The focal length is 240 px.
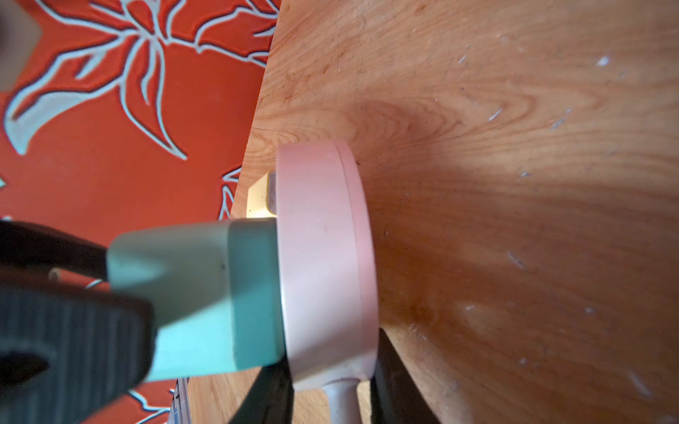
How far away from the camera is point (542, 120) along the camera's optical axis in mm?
91

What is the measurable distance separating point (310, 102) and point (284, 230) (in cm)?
19.3

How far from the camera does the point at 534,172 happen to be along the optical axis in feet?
0.30

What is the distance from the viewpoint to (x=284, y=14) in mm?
350

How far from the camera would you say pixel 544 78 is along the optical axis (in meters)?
0.09

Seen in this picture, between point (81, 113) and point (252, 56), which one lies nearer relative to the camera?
point (81, 113)

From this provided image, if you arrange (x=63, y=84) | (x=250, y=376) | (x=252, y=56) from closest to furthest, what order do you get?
(x=250, y=376) → (x=63, y=84) → (x=252, y=56)

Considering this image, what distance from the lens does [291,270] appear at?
0.07m

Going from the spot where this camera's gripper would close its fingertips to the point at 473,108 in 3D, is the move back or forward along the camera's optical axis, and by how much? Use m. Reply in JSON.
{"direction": "forward", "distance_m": 0.017}

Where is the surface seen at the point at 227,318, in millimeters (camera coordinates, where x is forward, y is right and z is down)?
(71, -31, 31)

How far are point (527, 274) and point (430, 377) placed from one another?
5.9 centimetres

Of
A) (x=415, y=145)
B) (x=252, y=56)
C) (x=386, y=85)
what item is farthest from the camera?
(x=252, y=56)

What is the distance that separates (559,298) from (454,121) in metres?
0.08

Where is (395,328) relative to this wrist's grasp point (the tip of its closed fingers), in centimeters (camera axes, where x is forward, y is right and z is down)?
(2.8, 3.2, 0.8)

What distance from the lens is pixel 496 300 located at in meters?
0.09

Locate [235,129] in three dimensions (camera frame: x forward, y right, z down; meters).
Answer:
(0.407, -0.166, -0.125)

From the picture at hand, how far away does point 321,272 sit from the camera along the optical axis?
7.3 cm

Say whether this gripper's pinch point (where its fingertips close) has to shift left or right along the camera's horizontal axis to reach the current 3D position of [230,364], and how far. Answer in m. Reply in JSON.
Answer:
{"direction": "left", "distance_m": 0.032}

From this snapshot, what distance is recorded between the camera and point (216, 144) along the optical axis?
0.40m

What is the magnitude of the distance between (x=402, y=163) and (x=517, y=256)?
0.228ft

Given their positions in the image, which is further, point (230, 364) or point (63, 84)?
point (63, 84)

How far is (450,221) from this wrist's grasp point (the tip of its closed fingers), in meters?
0.07

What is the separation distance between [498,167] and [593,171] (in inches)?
1.09

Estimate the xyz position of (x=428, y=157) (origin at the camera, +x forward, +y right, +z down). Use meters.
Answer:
(0.126, 0.051, -0.025)

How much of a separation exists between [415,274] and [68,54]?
1.469 ft

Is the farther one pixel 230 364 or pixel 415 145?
pixel 415 145

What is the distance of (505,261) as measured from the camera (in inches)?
3.65
